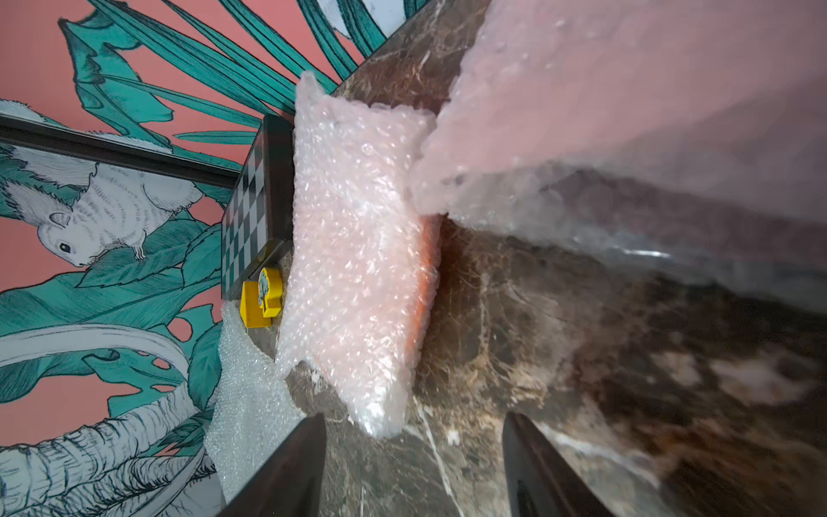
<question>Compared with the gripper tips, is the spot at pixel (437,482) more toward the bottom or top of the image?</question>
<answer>Bottom.</answer>
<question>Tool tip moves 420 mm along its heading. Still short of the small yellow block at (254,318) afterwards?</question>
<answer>No.</answer>
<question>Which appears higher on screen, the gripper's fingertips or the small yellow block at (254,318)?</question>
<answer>The small yellow block at (254,318).</answer>
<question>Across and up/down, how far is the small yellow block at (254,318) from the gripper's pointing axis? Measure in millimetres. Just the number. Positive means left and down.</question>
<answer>[+194, +128]</answer>
